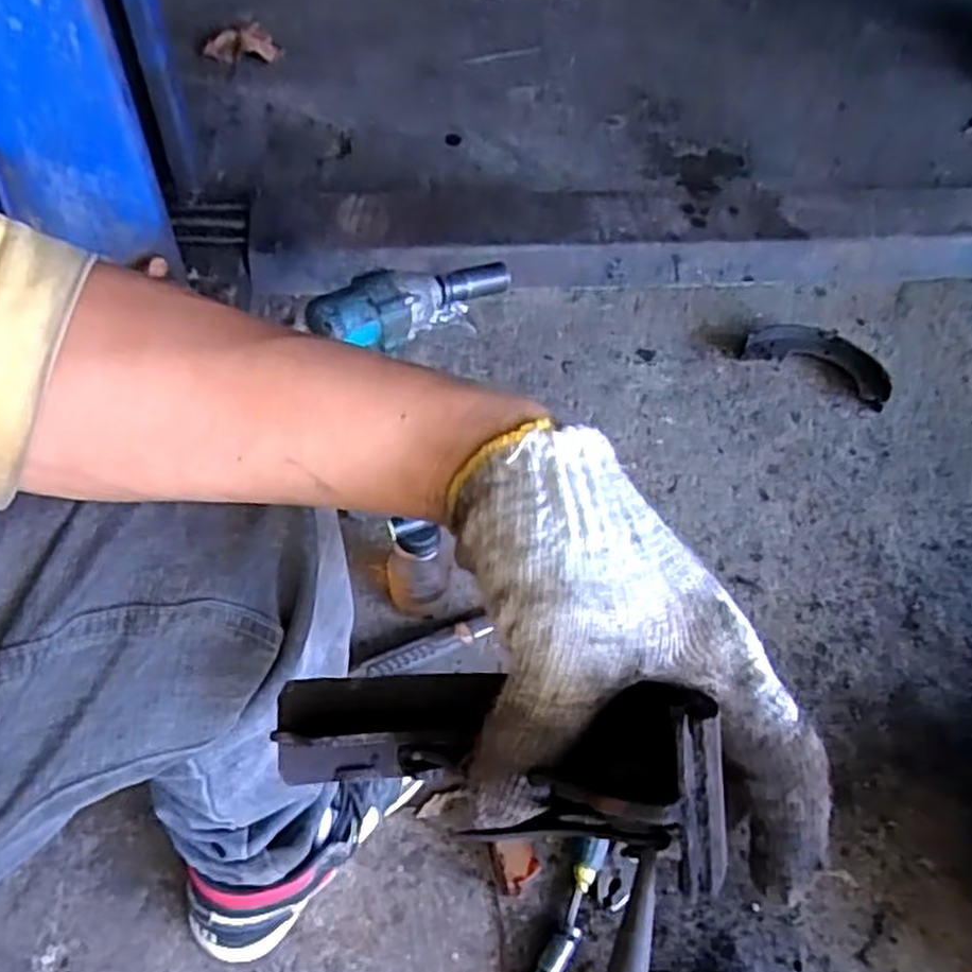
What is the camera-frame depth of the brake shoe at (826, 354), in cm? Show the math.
Edge pixels: (745, 333), (892, 390)
Real span parallel to the image plane: about 21.3 cm
Span in the image = sqrt((892 - 745)^2 + (390 - 333)^2) = 158 px
Focal length: about 800 px
Distance = focal length * real span / span in the image = 800 * 21.3 / 158 = 107.8 cm
